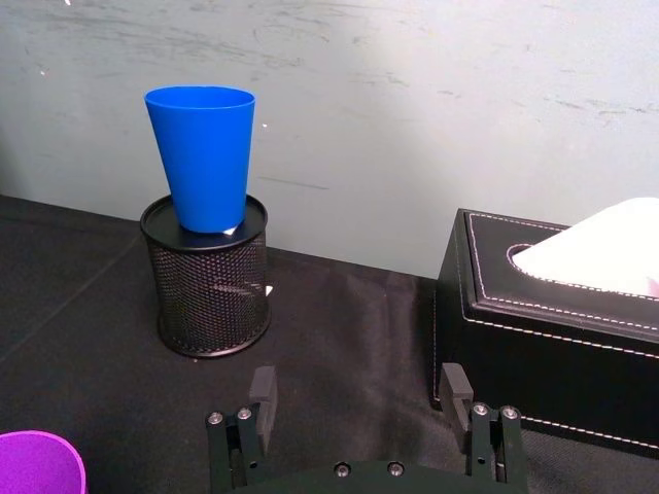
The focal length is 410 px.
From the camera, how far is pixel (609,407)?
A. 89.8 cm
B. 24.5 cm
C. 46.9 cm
B. 24.5 cm
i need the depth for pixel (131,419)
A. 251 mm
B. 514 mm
A. 251 mm
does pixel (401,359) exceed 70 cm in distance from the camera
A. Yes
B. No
B. No
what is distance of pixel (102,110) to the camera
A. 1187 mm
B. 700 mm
B. 700 mm
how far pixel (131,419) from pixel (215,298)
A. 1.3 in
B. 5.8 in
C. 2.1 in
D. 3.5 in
D. 3.5 in
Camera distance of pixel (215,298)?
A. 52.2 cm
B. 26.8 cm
B. 26.8 cm
